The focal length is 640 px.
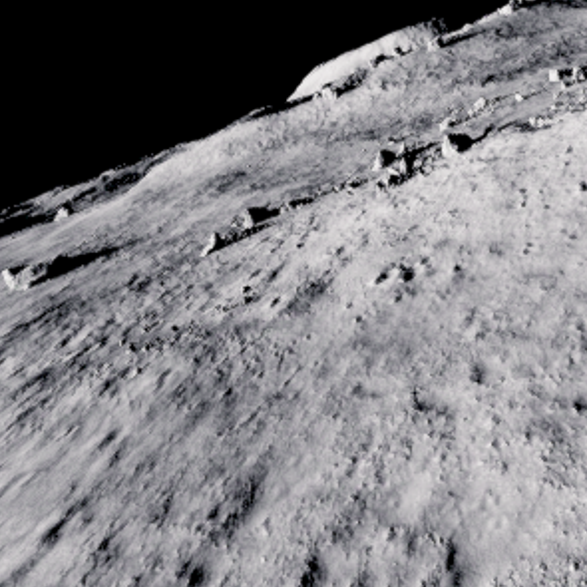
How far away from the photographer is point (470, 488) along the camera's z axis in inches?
321

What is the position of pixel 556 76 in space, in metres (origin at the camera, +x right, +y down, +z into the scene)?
(23.75, -19.65, 53.42)

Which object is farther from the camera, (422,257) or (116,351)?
(116,351)

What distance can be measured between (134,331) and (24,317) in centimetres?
2438

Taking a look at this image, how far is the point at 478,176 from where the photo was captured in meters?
22.8

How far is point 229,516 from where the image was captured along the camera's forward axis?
1053 centimetres

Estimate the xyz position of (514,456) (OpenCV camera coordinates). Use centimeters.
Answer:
(291, 211, 821)

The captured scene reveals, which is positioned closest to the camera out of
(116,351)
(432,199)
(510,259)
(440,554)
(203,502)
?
(440,554)

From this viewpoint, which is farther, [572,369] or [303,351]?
[303,351]

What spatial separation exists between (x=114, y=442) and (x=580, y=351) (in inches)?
437

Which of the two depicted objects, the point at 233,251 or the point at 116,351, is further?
the point at 233,251

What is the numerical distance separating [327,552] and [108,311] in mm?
31148

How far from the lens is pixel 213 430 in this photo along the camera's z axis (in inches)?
546

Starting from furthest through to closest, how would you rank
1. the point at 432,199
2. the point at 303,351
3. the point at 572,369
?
the point at 432,199 → the point at 303,351 → the point at 572,369

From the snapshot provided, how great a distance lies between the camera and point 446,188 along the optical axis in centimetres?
2381

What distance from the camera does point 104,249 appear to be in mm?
75224

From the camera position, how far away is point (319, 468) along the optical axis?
10.5 meters

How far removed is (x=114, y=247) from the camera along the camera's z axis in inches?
2895

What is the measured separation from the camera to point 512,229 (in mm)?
15619

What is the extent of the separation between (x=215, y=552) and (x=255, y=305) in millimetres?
12623

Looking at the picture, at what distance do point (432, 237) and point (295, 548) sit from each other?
11.7 metres

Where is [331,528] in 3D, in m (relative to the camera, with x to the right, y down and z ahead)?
(0.57, 3.15, 8.98)

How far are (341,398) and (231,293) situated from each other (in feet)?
46.9
